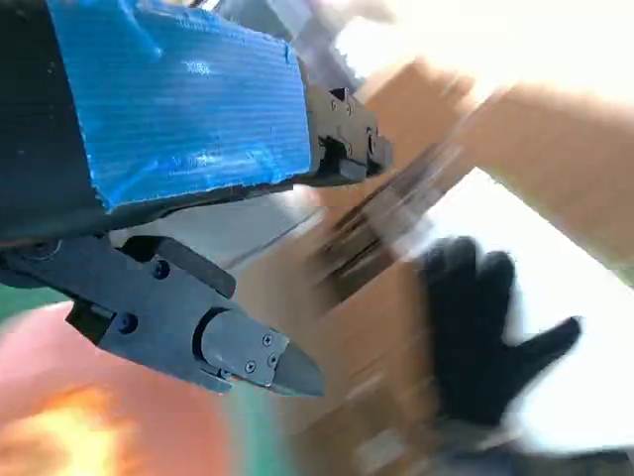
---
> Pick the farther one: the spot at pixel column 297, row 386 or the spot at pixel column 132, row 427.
the spot at pixel column 132, row 427
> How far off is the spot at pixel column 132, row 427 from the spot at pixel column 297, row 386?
0.249m
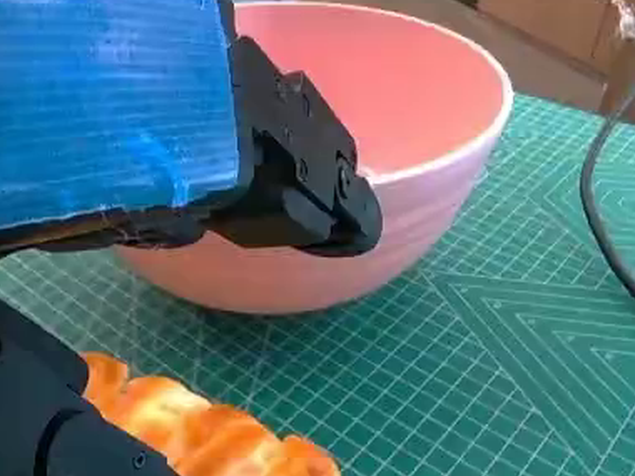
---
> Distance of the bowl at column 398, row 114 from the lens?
0.343m
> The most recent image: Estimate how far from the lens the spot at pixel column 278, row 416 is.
0.247m
